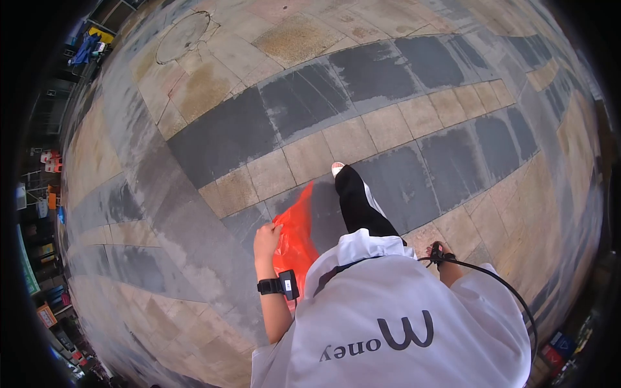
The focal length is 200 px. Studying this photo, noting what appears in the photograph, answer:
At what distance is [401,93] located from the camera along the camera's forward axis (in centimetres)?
128.1

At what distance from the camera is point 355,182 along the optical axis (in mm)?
1100

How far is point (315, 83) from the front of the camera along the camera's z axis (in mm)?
1327

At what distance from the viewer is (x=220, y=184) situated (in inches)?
58.37

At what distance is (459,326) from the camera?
0.15 m

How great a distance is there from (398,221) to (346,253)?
3.473 feet

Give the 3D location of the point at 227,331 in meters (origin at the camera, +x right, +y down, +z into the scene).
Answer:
(-1.033, 1.380, 1.695)

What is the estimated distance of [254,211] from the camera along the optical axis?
4.865ft

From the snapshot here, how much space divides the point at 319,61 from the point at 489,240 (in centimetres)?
220.9

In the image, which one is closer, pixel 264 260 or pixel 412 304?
pixel 412 304

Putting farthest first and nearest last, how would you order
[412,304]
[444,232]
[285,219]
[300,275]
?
[444,232], [300,275], [285,219], [412,304]

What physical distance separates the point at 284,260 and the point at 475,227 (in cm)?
166.2

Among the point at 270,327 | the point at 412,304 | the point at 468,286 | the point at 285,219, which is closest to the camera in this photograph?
the point at 412,304

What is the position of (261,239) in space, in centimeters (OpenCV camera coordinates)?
(-14.9, 8.3, 47.1)

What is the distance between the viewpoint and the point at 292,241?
0.63m

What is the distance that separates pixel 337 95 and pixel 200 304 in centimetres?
239.9

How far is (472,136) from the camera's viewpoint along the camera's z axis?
1.32m

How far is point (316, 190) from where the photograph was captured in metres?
1.37

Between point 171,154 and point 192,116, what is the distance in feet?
1.40

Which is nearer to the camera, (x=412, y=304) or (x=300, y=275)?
(x=412, y=304)

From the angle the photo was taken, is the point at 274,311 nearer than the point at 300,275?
Yes

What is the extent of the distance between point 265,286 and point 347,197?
689 millimetres

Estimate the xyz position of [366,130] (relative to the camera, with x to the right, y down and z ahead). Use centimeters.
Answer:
(31.8, -54.0, 132.3)
